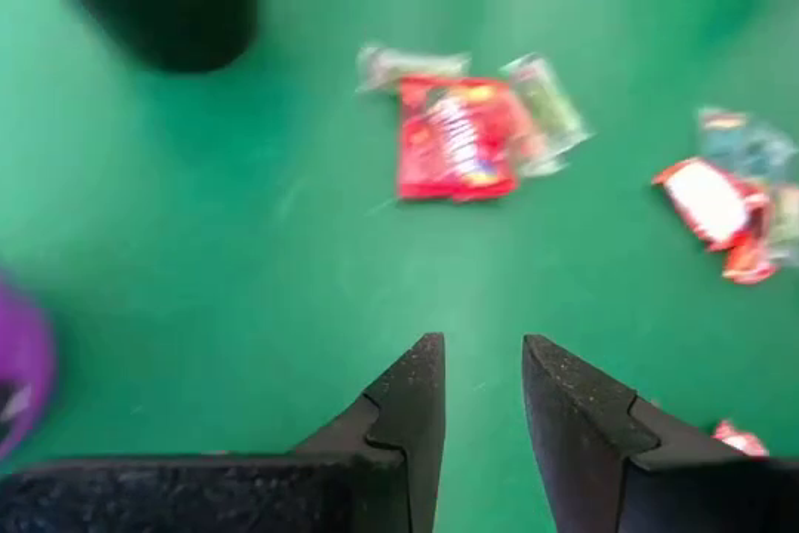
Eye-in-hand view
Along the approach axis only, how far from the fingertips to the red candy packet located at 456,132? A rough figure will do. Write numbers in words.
Twenty-four centimetres.
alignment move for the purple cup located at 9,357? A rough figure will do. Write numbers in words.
Twenty centimetres left / five centimetres down.
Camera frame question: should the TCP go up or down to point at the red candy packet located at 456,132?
Up.
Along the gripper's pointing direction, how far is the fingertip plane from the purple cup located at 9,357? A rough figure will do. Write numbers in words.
Nine centimetres.
